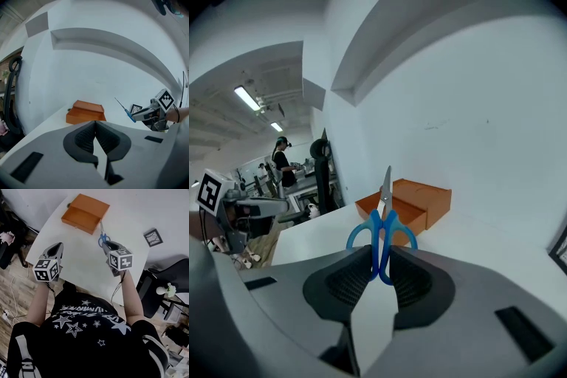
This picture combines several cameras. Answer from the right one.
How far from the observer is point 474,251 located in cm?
20.1

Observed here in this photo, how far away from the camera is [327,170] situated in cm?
105.5

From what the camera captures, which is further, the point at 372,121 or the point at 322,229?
the point at 372,121

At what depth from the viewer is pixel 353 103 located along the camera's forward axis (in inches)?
28.74

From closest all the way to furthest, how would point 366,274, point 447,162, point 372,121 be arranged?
point 366,274 → point 447,162 → point 372,121

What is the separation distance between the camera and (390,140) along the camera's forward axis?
56.1cm

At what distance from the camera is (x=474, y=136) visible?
0.241 meters

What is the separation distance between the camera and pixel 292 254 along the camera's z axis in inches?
10.97

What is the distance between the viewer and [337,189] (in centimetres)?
127.1

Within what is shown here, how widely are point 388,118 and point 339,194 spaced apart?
1.012 meters

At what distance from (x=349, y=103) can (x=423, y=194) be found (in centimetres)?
84.4

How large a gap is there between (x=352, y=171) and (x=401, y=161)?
1.466 ft

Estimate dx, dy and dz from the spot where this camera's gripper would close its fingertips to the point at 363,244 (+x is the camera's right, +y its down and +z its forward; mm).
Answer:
(-35, 108, 200)

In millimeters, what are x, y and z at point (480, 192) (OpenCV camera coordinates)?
(318, 12, 272)

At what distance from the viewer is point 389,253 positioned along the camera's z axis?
0.334ft

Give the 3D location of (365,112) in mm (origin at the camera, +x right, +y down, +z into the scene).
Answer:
(-82, -516, 665)

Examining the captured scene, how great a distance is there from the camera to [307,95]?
73.2 centimetres

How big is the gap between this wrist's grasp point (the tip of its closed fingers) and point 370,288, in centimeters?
16.9

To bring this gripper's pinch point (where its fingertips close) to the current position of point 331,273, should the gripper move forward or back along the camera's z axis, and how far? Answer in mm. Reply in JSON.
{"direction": "back", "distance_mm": 51}

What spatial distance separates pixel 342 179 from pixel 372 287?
798mm

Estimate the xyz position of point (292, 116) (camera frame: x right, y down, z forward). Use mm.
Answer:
(-3411, -2922, 3341)

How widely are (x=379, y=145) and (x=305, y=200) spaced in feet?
4.230

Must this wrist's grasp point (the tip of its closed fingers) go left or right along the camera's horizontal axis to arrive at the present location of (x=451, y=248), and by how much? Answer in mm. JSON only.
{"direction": "right", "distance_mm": 194}

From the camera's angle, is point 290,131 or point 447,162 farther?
point 290,131

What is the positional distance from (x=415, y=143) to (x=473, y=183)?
26.7 cm

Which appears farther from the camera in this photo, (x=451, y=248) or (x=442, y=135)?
(x=442, y=135)

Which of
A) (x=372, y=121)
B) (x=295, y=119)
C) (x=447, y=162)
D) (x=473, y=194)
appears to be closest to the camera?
(x=473, y=194)
